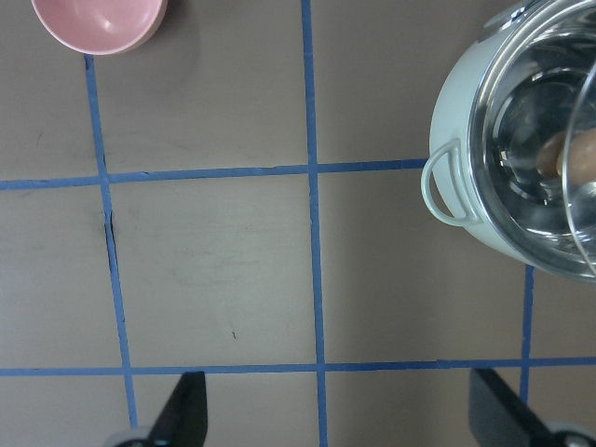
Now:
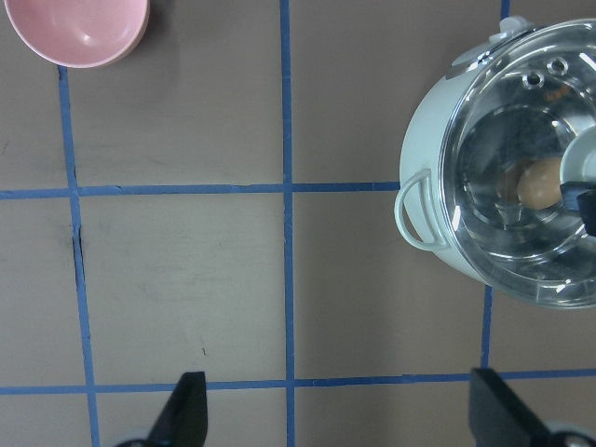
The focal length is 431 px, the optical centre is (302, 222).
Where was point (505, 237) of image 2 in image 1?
[545, 213]
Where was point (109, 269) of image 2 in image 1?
[140, 254]
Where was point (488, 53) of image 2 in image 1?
[523, 10]
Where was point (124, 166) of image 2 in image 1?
[150, 152]
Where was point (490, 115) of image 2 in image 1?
[527, 81]
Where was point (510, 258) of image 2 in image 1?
[551, 235]
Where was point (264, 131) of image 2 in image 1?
[288, 111]
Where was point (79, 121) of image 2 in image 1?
[106, 109]
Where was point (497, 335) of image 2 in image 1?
[540, 319]
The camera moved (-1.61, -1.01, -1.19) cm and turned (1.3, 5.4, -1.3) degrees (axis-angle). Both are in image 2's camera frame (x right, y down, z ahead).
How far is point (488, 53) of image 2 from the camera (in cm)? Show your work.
Match in image 1: (523, 10)
Lens distortion: small
With the camera's turn undone = (523, 10) rotated by (-1.3, -5.4, 1.3) degrees = (476, 35)
Disparity in y = 35 - 53 = -18 px
Pixels from centre = 35 - 222 = -187 px
Depth = (focal length · move down - pixels from centre · move ahead) / disparity = (431 · (-1.01) - (-187) · (-1.19)) / (-18) = (-435.31 - 222.53) / (-18) = -657.84 / (-18) = 36.5 cm
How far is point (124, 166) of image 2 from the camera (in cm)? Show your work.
Match in image 1: (150, 152)
Lens distortion: small
With the camera's turn undone = (150, 152) rotated by (-1.3, -5.4, 1.3) degrees = (105, 155)
Disparity in x = 105 - 124 = -19 px
Pixels from centre = 105 - 302 = -197 px
Depth = (focal length · move right - pixels from centre · move ahead) / disparity = (431 · (-1.61) - (-197) · (-1.19)) / (-19) = (-693.91 - 234.43) / (-19) = -928.34 / (-19) = 48.9 cm
